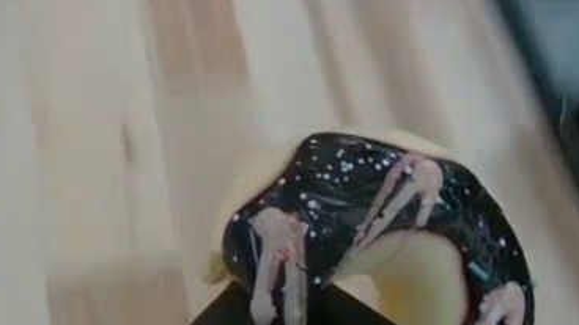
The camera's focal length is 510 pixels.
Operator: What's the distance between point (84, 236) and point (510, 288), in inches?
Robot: 5.3 in.
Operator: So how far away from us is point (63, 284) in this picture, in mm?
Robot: 163 mm.
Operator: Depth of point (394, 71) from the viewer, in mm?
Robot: 251 mm.
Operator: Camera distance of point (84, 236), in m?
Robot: 0.173 m.
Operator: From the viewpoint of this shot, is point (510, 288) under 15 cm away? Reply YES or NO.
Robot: YES.
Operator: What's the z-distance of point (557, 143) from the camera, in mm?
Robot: 263 mm.
